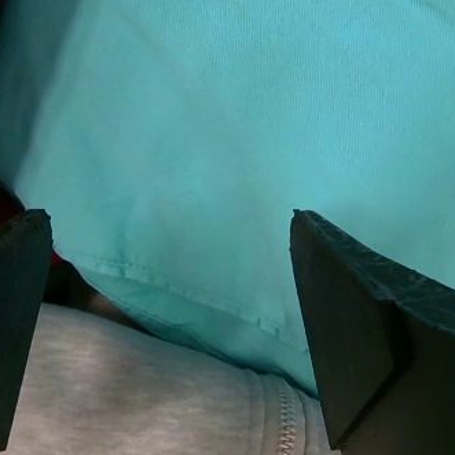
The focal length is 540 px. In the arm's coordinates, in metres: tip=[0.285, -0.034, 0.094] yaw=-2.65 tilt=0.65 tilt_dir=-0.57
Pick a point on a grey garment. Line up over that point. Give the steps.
Grey garment: at (121, 404)
Spot straight below the gripper: (217, 166)
Offset right in the picture ≈ -0.025 m
Offset up in the picture ≈ -0.083 m
Picture right, in the arm's axes = (cos(yaw), sin(yaw)) = (cos(-2.65), sin(-2.65)) = (-0.882, -0.472)
Picture up, in the arm's axes = (-sin(yaw), cos(yaw)) = (0.472, -0.882)
Move = offset right * picture right + offset up * picture up = -0.025 * (-0.882, -0.472) + (-0.083) * (0.472, -0.882) = (-0.017, 0.085) m
Target = tip + move = (0.285, -0.034) + (-0.017, 0.085) = (0.268, 0.051) m
Length of the move = sqrt((-0.017)^2 + 0.085^2) = 0.087 m
Lined up to begin with (within 0.02 m)? 0.087 >= 0.02, so no
